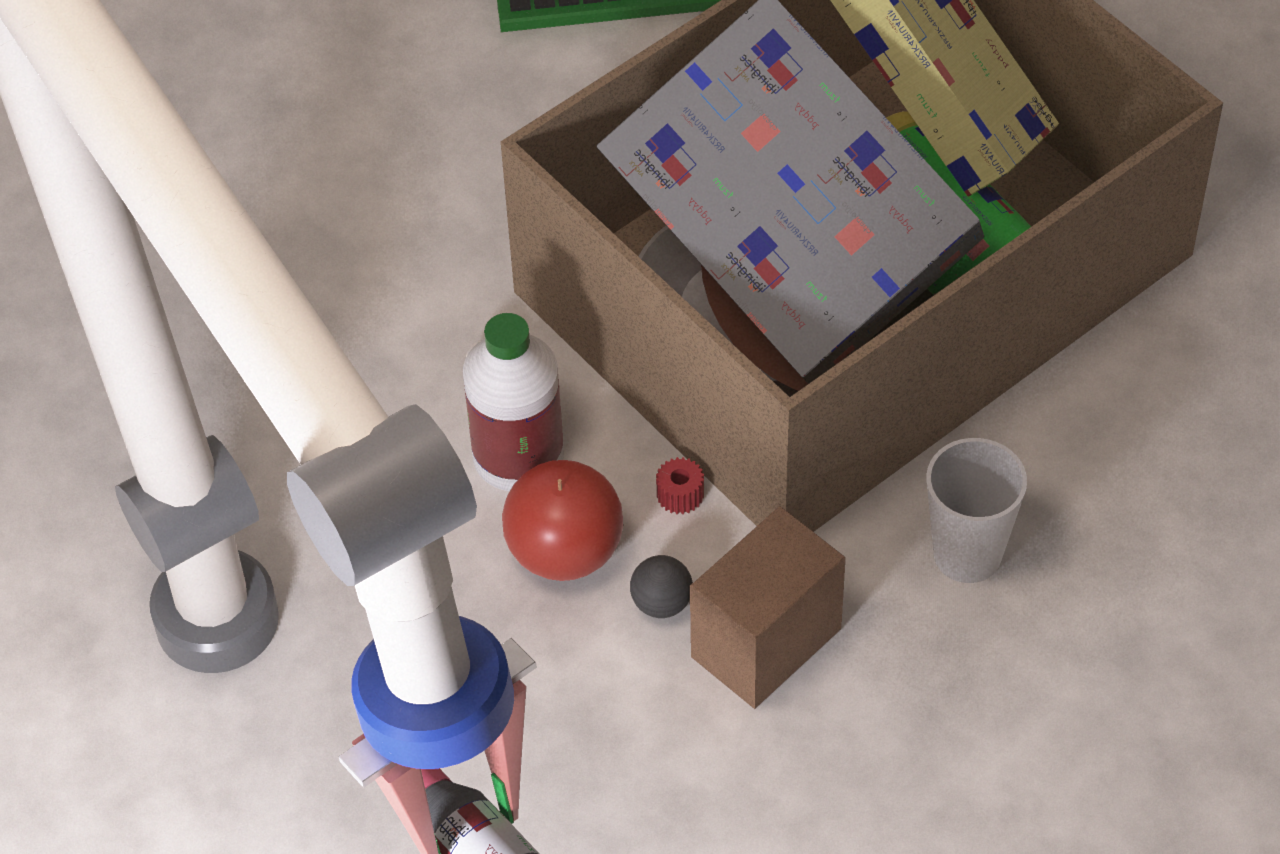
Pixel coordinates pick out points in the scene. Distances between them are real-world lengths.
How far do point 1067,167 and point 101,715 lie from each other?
824mm

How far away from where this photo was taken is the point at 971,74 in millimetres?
2131

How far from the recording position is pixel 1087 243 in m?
2.126

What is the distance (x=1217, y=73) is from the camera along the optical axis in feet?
7.761

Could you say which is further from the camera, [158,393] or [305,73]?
[305,73]

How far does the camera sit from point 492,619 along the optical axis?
6.879 ft

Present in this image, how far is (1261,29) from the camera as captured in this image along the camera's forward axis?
2391 millimetres

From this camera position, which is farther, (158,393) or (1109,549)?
(1109,549)

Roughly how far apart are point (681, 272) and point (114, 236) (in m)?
0.572

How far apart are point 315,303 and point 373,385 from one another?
0.088 m

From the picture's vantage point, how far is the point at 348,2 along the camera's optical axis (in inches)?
95.59

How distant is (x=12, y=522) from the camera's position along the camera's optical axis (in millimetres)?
2151

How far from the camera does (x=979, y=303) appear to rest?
81.56 inches

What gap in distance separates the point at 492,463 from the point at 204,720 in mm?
266

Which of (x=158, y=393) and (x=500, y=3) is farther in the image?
(x=500, y=3)

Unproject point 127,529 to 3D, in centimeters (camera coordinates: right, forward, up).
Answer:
(-35.7, 214.5, -7.1)

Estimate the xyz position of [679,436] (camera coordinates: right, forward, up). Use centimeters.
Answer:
(2.8, 215.7, -0.7)

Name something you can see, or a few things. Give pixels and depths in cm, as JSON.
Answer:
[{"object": "bottle", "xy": [512, 402], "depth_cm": 207.3}, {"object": "ball", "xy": [661, 586], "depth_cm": 206.2}]
